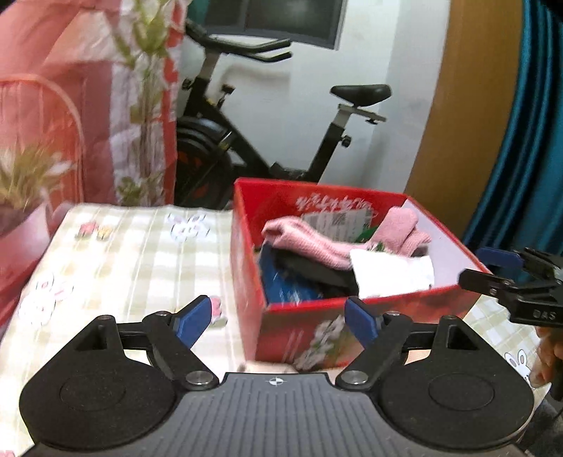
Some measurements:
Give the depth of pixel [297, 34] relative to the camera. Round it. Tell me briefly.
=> The range from the camera to pixel [297, 34] is 107 cm.
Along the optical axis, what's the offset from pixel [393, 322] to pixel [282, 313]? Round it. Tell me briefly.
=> Pixel [282, 313] is more remote from the camera than pixel [393, 322] by 10 cm.
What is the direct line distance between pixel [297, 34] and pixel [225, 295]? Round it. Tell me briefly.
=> A straight line from pixel [297, 34] to pixel [225, 295] would be 137 cm long.
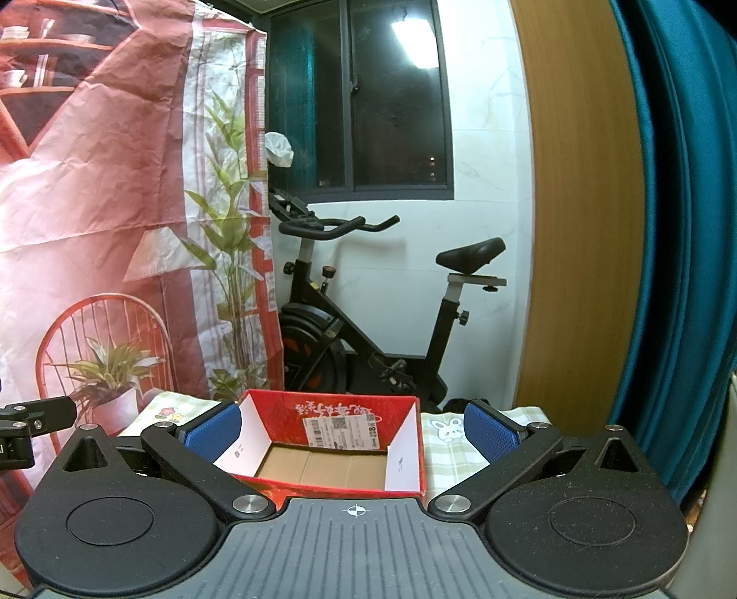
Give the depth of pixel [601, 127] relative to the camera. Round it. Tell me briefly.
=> The range from the camera to pixel [601, 127] is 55 cm.
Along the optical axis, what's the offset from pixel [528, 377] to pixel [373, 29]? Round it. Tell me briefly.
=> Pixel [373, 29] is more remote from the camera than pixel [528, 377] by 49 cm.
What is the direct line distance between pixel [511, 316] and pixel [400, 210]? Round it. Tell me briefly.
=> A straight line from pixel [511, 316] to pixel [400, 210] would be 65 cm long.
